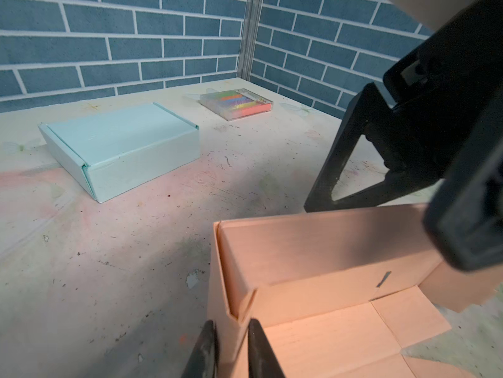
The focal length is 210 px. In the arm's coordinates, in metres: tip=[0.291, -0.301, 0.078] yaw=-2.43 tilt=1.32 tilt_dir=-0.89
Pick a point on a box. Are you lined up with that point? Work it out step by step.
Box: at (118, 148)
Spot straight below the gripper: (228, 329)
Error right in the image ~ -0.118 m
Error up in the image ~ 0.177 m
Image right, in the arm's axes = (cos(yaw), sin(yaw)) = (cos(-2.43), sin(-2.43)) = (-0.757, -0.653)
Image up, in the arm's axes = (-sin(yaw), cos(yaw)) = (0.653, -0.757)
Move = error right * image right + error up * image up = -0.118 * (-0.757, -0.653) + 0.177 * (0.653, -0.757) = (0.205, -0.057) m
New position = tip + move = (0.291, -0.301) + (0.205, -0.057) = (0.496, -0.358) m
Distance to move = sqrt(0.205**2 + (-0.057)**2) = 0.213 m
Lined up (within 0.02 m)? 0.213 >= 0.02, so no
